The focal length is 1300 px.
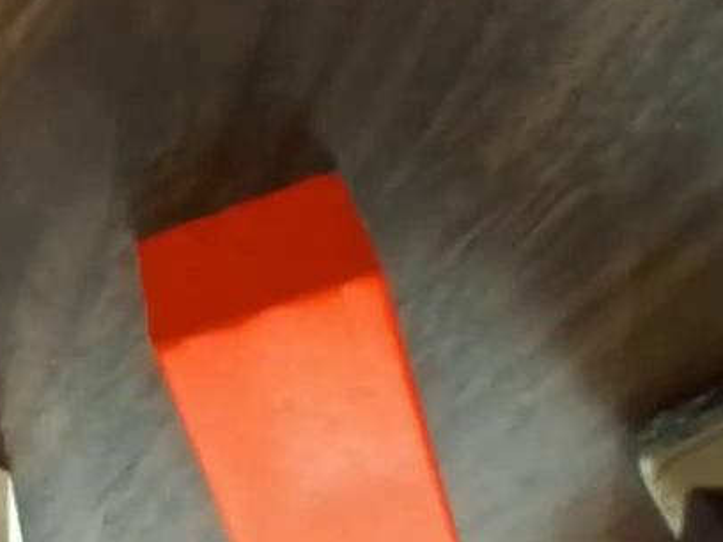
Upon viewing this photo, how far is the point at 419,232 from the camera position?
188 millimetres

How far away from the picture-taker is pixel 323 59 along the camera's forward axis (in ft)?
0.563

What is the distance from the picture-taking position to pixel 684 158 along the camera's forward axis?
19.2 centimetres

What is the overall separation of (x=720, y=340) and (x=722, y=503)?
0.180ft

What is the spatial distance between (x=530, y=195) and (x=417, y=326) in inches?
0.97

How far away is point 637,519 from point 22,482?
3.99 inches

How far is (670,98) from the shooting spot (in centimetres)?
18.7

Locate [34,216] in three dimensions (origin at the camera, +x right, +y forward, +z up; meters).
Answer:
(-0.044, 0.172, 0.008)

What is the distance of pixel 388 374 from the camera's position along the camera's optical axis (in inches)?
6.28

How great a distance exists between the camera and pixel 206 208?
0.177 meters

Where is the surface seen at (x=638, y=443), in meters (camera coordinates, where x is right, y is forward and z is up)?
(0.042, 0.214, -0.027)

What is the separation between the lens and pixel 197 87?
0.169m

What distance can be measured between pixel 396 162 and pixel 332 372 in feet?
0.120

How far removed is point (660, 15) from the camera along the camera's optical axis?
0.181 m

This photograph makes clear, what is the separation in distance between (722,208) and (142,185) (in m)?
0.082

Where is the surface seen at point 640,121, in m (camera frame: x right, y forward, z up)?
(0.036, 0.188, 0.020)

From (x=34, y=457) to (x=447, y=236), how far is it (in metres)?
0.069

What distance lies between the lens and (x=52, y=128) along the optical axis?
0.166 m
